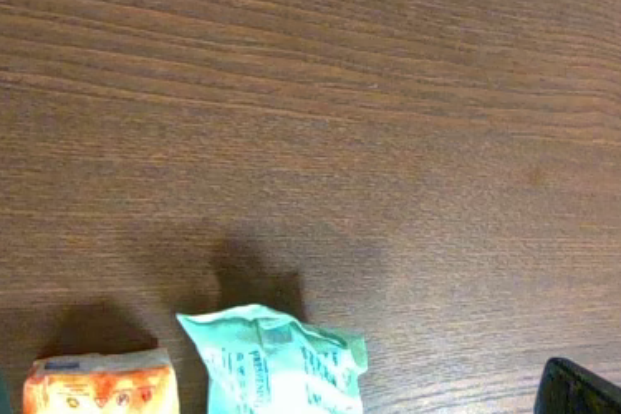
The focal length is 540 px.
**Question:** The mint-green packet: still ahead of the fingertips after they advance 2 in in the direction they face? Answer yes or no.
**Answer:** yes

